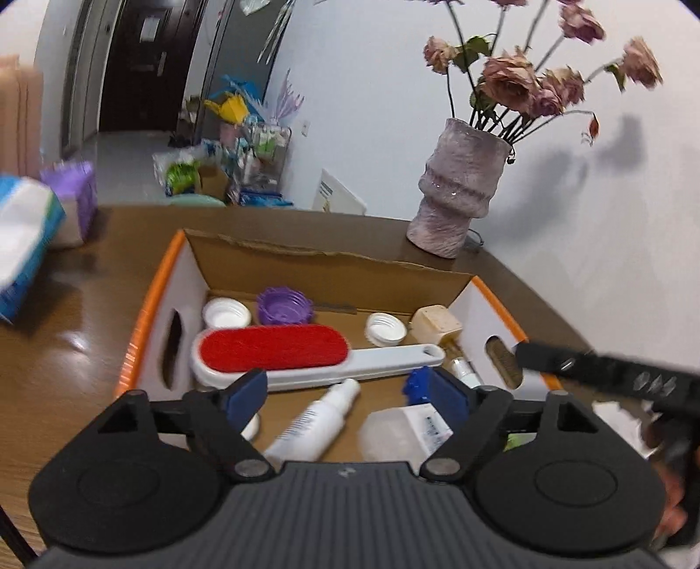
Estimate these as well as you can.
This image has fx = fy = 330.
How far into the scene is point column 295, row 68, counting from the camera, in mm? 1811
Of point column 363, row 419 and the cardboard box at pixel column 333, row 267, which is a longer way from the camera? cardboard box at pixel column 333, row 267
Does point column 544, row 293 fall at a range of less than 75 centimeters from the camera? yep
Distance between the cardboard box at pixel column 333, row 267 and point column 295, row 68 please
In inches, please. 83.4
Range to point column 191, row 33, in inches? 110.0
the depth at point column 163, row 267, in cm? 21.8
